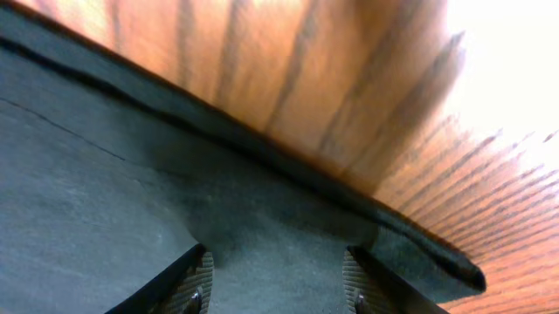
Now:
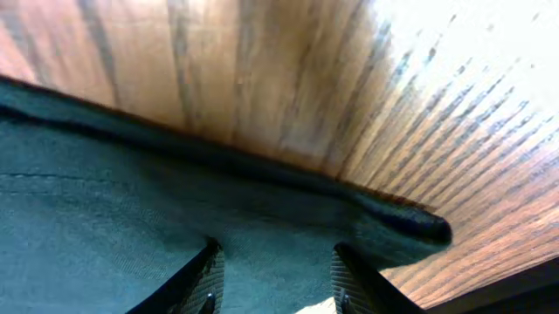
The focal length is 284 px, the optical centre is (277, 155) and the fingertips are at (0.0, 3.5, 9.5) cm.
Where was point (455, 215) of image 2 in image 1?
[495, 261]
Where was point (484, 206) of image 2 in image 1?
[525, 258]
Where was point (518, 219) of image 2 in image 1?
[549, 274]
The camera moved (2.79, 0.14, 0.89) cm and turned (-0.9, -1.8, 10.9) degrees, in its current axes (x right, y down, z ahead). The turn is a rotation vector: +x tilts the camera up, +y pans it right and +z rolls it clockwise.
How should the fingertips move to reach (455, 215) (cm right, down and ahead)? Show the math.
In image 1: (495, 261)
Lens distortion: small
Corrected for the turn = (495, 261) rotated by (0.9, 1.8, -10.9) degrees = (525, 214)
Shift in x = 525 − 455 = 70 px
Pixels from centre = 525 − 277 = 248 px
Depth = (focal length × move right − pixels from centre × move ahead) ÷ shift = (284 × 2.79 − 248 × 0.89) ÷ 70 = (792.36 − 220.72) ÷ 70 = 571.64 ÷ 70 = 8.2 cm
Right of the camera = (x − centre x) × depth ÷ focal length = (455 − 277) × 8.2 ÷ 284 = 5.1 cm
Down from the camera = (y − centre y) × depth ÷ focal length = (215 − 155) × 8.2 ÷ 284 = 1.7 cm
Offset = (right, down, depth) − fingertips = (5.1, 1.7, 8.2) − (0.0, 3.5, 9.5) = (5.1, -1.8, -1.3) cm
Between the fingers? no
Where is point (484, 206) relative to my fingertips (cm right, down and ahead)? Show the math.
In image 1: (525, 258)
Lens distortion: small
Corrected for the turn = (525, 258) rotated by (0.9, 1.8, -10.9) degrees = (555, 205)
Shift in x = 555 − 484 = 71 px
Pixels from centre = 555 − 277 = 278 px
Depth = (focal length × move right − pixels from centre × move ahead) ÷ shift = (284 × 2.79 − 278 × 0.89) ÷ 71 = (792.36 − 247.42) ÷ 71 = 544.94 ÷ 71 = 7.7 cm
Right of the camera = (x − centre x) × depth ÷ focal length = (484 − 277) × 7.7 ÷ 284 = 5.6 cm
Down from the camera = (y − centre y) × depth ÷ focal length = (206 − 155) × 7.7 ÷ 284 = 1.4 cm
Offset = (right, down, depth) − fingertips = (5.6, 1.4, 7.7) − (0.0, 3.5, 9.5) = (5.6, -2.1, -1.8) cm
Between the fingers? no
